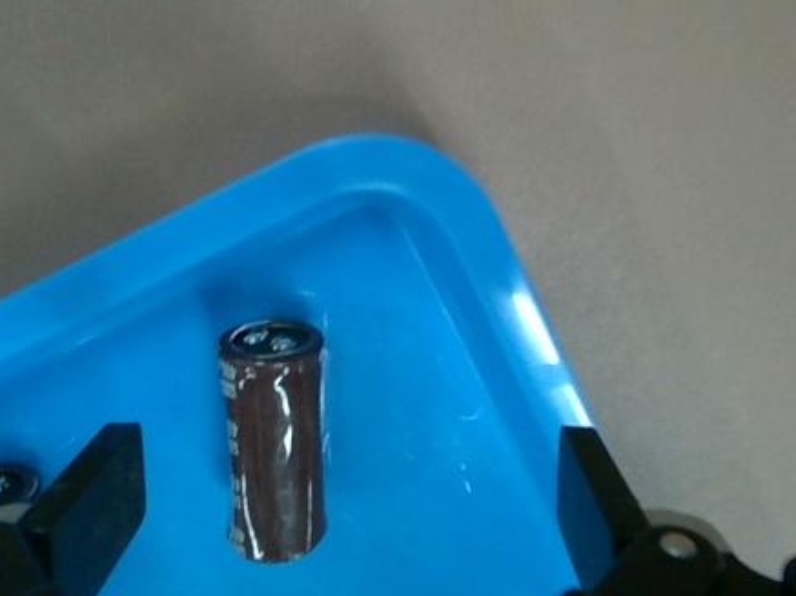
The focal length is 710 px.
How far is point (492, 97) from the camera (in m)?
0.202
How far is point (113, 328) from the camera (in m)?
0.206
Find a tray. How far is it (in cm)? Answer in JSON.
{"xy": [367, 239], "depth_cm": 20.5}
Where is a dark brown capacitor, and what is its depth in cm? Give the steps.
Location: (270, 361)
Endpoints: (271, 321), (273, 562)
Size in pixels = sqrt((273 - 271)^2 + (562 - 321)^2) = 241 px
True size ≈ 6.6 cm
Depth = focal length * true size / size in pixels = 710 * 6.6 / 241 = 19.4 cm
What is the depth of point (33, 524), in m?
0.115
